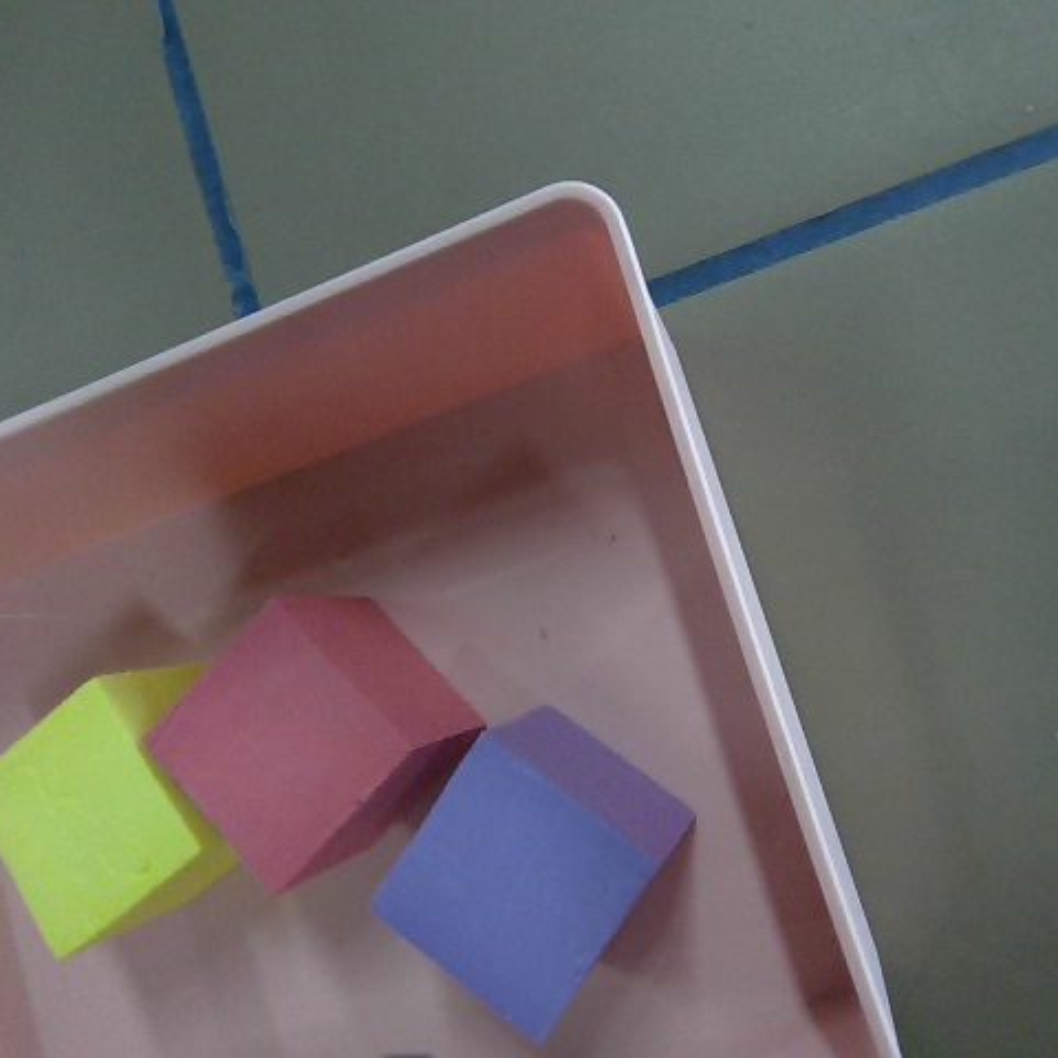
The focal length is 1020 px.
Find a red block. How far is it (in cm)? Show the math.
Position in the image: (311, 732)
Endpoints: (216, 826), (405, 638)
Span in the image = sqrt((405 - 216)^2 + (826 - 638)^2) = 267 px
Physical span: about 8.1 cm
Depth = focal length * physical span / span in the image = 1020 * 8.1 / 267 = 30.9 cm
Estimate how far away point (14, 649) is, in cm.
38.6
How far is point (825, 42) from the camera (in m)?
0.336
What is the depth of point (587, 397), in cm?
34.4
